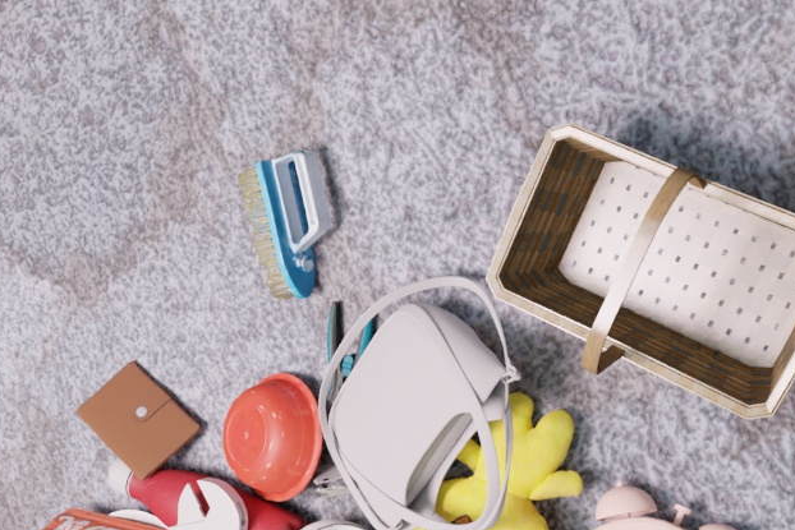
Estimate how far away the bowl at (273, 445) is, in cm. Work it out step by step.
Edge pixels: (277, 373), (277, 502)
Physical span parallel to the image plane: about 12.9 cm
Span in pixels = 502 - 373 = 129 px
Focal length: about 1170 px
Distance from the camera = focal length * physical span / span in pixels = 1170 * 12.9 / 129 = 117.0 cm
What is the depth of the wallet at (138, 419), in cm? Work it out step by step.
Edge pixels: (105, 383), (174, 454)
Physical span parallel to the image plane: about 10.7 cm
Span in pixels = sqrt((174 - 105)^2 + (454 - 383)^2) = 99 px
Distance from the camera = focal length * physical span / span in pixels = 1170 * 10.7 / 99 = 126.5 cm
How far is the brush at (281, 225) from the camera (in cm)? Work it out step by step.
Edge pixels: (276, 157), (309, 295)
Physical span parallel to the image plane: about 13.7 cm
Span in pixels = sqrt((309 - 276)^2 + (295 - 157)^2) = 142 px
Distance from the camera = focal length * physical span / span in pixels = 1170 * 13.7 / 142 = 112.9 cm
